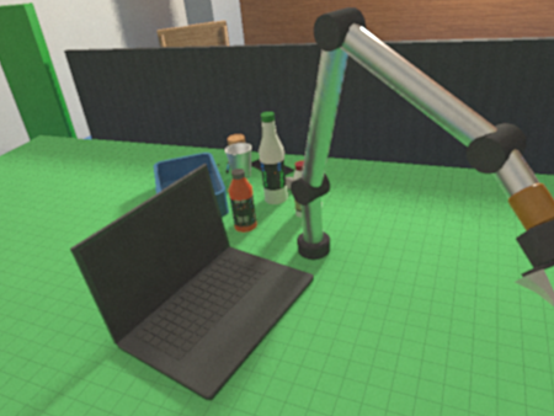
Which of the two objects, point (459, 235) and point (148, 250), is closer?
point (148, 250)

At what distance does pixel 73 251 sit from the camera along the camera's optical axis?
0.702 meters

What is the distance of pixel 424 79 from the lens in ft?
2.150

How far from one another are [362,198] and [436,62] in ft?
1.762

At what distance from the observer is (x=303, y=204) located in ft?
2.957

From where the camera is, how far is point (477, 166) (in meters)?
0.651

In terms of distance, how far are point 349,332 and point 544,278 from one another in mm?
322

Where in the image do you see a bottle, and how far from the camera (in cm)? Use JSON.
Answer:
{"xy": [241, 202], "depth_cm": 103.4}

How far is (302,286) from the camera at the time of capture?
2.881ft

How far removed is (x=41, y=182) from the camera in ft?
4.658

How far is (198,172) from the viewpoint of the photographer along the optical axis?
910 mm

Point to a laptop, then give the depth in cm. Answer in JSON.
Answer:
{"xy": [185, 287], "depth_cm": 90.3}

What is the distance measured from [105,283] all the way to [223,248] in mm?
296

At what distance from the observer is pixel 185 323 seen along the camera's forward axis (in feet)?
2.678

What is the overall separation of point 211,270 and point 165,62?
108.5cm

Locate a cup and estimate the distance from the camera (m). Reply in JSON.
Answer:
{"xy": [240, 159], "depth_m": 1.266}

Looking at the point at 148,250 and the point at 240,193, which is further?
the point at 240,193

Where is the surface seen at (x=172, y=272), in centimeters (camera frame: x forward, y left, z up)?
(87.9, 20.3, -12.5)

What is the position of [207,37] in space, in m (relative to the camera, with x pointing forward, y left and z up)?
(2.759, 0.427, 1.033)

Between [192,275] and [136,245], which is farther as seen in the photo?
[192,275]
